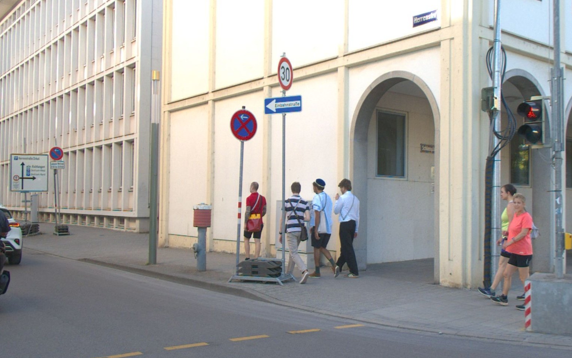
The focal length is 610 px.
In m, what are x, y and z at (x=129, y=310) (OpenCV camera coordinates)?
(-2.22, 1.78, 8.71)

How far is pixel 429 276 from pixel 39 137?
3577 cm

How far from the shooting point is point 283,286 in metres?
10.7

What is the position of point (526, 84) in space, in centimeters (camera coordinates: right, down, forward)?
(471, -176, 1170)

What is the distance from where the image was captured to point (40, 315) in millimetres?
8178

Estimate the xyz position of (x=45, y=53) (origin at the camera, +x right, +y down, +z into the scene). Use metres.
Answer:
(-14.93, -7.43, 38.40)

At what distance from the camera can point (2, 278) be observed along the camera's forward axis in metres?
8.32

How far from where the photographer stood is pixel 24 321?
311 inches

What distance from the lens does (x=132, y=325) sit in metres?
7.55

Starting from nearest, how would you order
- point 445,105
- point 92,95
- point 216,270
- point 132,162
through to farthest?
1. point 445,105
2. point 216,270
3. point 132,162
4. point 92,95

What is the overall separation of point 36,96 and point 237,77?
28.5 m

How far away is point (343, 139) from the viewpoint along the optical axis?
12688 mm

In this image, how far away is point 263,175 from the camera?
49.8 ft

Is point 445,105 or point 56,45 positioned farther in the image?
point 56,45

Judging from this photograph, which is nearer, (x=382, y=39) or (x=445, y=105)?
(x=445, y=105)

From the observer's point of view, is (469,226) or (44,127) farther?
(44,127)

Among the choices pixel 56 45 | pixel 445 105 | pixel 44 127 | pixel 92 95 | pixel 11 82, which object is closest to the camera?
pixel 445 105

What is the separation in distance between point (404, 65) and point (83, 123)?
2525 cm

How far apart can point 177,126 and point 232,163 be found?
3.55 m

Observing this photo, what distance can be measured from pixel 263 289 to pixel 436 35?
526cm

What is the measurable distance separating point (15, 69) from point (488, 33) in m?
41.6

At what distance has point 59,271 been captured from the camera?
46.6 feet

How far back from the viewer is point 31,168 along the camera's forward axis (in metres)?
27.1
